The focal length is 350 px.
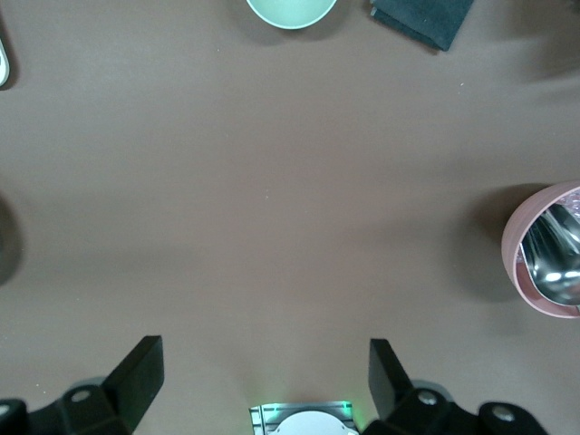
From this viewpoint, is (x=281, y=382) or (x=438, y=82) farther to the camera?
(x=281, y=382)

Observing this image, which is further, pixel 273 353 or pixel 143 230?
pixel 273 353

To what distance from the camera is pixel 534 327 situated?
0.603 meters

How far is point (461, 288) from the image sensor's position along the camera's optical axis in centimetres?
58.0

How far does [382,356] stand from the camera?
0.130 meters

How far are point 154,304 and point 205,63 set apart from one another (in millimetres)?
395

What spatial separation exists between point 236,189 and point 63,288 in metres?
0.349

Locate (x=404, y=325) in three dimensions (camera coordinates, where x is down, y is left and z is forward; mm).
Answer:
(185, -194, 605)

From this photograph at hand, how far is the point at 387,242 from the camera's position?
555 millimetres

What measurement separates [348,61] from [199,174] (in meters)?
0.264

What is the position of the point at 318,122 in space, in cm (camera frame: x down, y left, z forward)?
(-13.6, -3.7, 49.7)

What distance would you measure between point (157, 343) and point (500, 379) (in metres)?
0.707

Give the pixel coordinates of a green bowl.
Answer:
[290, 12]

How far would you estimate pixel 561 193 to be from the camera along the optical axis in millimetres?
443

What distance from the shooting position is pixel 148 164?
0.519 m

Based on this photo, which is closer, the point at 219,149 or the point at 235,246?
the point at 219,149

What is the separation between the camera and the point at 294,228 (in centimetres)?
54.9

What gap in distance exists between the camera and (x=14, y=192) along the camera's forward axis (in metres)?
0.535
